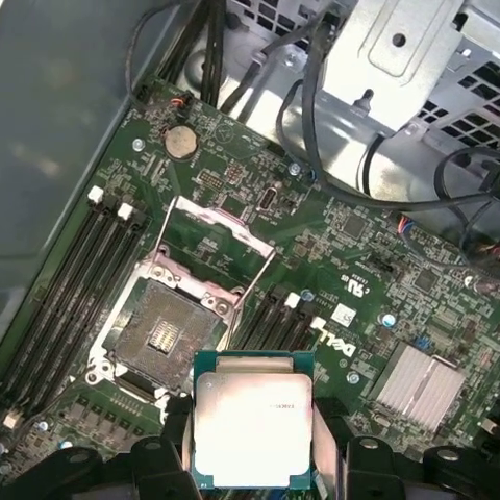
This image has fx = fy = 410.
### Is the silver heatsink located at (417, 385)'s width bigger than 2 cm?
Yes

